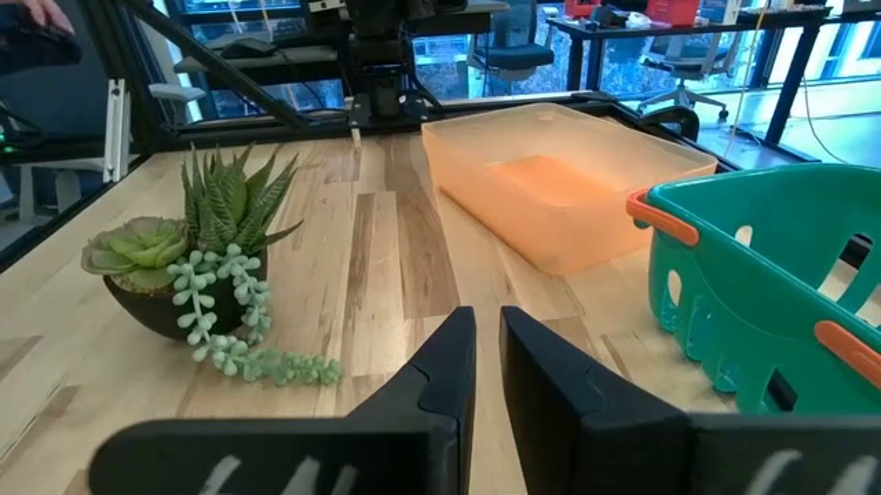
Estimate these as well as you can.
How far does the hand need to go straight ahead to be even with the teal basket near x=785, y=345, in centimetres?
6.6 centimeters
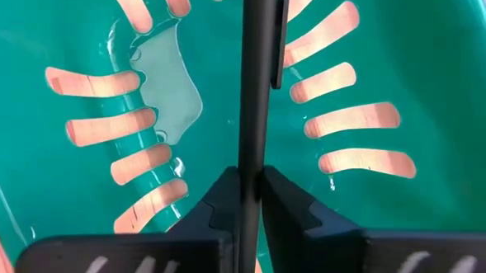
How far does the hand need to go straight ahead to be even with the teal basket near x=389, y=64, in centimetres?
2.9 centimeters
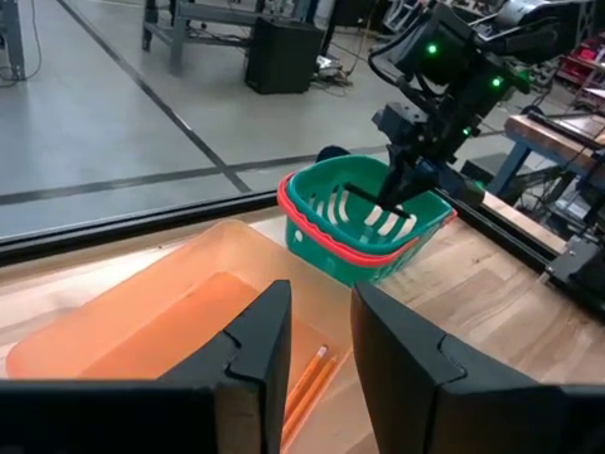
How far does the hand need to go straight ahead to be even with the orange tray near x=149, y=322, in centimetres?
24.0 centimeters
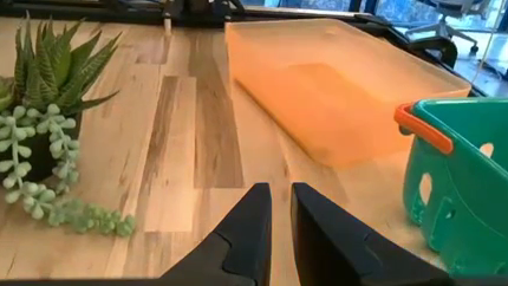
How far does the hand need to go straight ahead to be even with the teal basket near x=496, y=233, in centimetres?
7.7 centimeters
